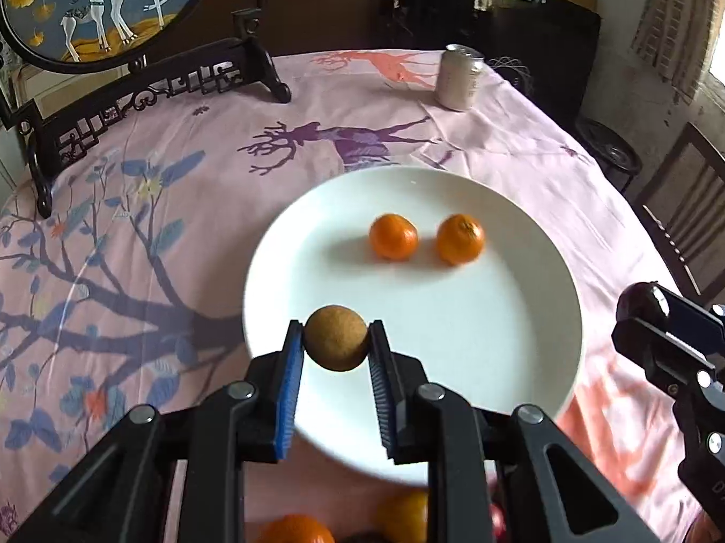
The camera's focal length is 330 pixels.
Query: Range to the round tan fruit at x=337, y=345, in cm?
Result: 10.8 centimeters
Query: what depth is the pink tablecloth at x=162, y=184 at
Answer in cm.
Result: 32.0 centimeters
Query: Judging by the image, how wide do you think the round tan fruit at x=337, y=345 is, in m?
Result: 0.023 meters
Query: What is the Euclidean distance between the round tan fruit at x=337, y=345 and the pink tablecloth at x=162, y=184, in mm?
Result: 300 millimeters
